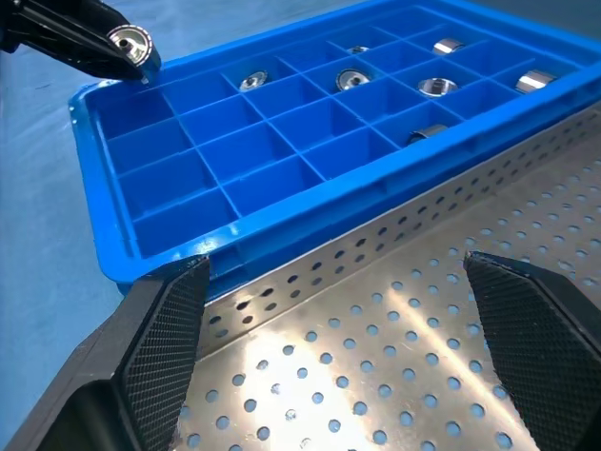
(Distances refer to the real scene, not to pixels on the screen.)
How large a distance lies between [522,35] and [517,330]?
1.127 feet

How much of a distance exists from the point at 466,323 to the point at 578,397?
0.160 meters

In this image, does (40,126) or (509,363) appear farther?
(40,126)

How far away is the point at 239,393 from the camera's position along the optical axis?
19.7 centimetres

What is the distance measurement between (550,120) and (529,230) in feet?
0.288

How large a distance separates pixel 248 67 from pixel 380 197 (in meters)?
0.210

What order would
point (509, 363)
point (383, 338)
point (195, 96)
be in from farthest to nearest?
point (195, 96) → point (383, 338) → point (509, 363)

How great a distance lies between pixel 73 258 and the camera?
27.3 cm

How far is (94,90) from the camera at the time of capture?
30.0 centimetres

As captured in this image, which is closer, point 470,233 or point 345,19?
point 470,233

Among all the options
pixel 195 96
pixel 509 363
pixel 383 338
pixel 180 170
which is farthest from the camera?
pixel 195 96

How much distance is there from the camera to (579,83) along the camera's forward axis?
0.880ft

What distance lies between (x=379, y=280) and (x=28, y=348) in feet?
0.729

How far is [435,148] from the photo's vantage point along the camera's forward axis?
230 millimetres

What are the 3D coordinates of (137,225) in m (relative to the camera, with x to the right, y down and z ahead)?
(-0.100, 0.000, 0.227)

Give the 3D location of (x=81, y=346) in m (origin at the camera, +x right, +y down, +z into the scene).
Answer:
(-0.037, 0.021, 0.062)

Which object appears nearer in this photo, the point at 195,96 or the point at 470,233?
the point at 470,233

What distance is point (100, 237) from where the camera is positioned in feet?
0.631

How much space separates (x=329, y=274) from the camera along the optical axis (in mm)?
226

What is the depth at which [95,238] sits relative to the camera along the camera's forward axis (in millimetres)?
192

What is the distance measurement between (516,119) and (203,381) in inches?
10.32

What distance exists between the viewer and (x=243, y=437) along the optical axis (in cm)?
18.3

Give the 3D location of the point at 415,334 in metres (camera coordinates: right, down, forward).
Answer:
(0.065, 0.062, 0.212)
